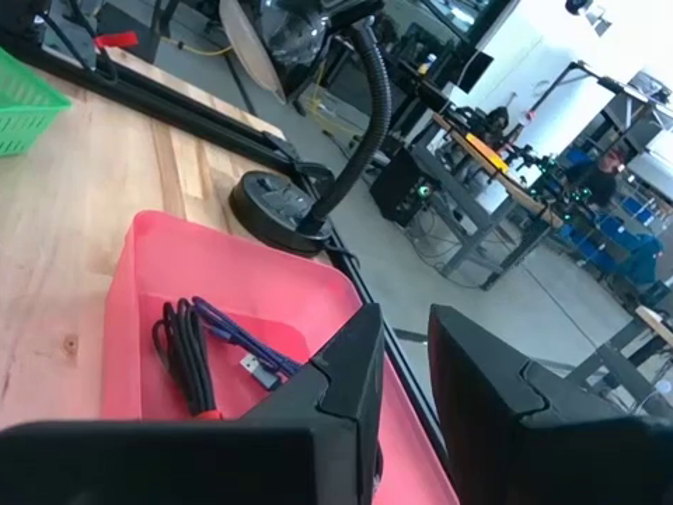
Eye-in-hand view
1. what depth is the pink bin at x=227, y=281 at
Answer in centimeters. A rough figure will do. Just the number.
38
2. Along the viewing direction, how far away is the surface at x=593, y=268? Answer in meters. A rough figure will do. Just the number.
4.54
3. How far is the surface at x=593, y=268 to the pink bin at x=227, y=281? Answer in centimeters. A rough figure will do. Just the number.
500
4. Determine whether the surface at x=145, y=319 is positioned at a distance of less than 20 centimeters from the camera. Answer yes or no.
No.
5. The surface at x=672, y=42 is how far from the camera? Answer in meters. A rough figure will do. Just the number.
4.00
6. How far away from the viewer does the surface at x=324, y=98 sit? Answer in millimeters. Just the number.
4196
